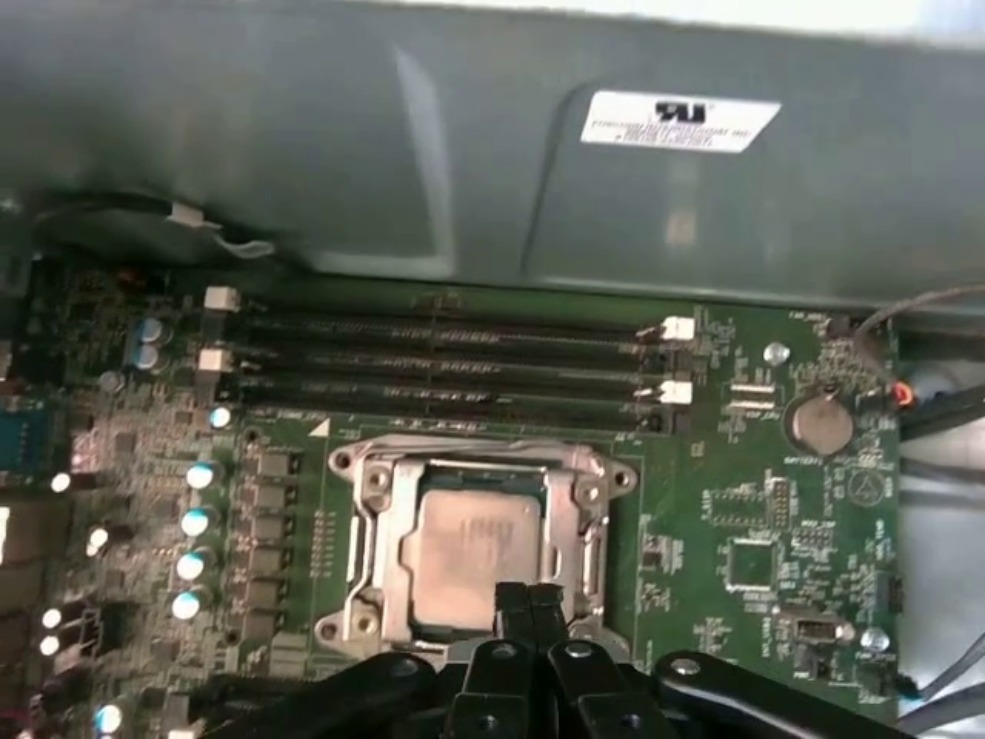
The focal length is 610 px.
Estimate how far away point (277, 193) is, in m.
0.16
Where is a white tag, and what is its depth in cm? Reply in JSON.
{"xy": [624, 119], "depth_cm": 10.4}
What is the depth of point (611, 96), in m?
0.10
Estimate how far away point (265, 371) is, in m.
0.20
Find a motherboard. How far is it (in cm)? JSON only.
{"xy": [288, 481], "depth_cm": 20.3}
